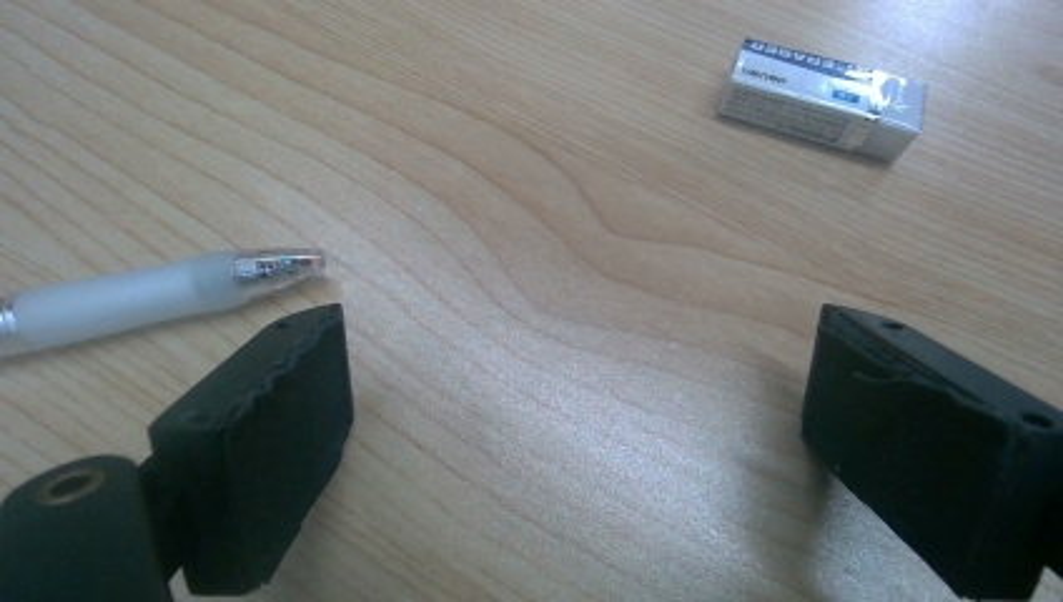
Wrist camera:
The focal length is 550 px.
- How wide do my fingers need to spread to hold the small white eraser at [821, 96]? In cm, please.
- Roughly 2.0 centimetres
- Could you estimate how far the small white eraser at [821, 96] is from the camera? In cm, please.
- Roughly 12.5 centimetres
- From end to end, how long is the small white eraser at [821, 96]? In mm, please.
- Roughly 44 millimetres
